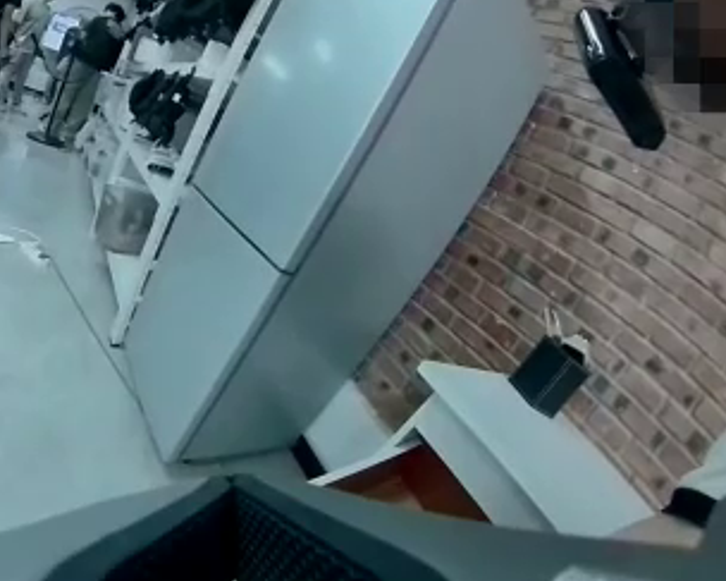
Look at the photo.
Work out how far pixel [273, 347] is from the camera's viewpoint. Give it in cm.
around 83.5 cm
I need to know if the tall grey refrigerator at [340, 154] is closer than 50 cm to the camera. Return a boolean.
false
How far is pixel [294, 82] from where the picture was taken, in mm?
around 761 mm
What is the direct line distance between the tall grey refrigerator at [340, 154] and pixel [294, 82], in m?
around 0.266 m
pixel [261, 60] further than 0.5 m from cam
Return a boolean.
true
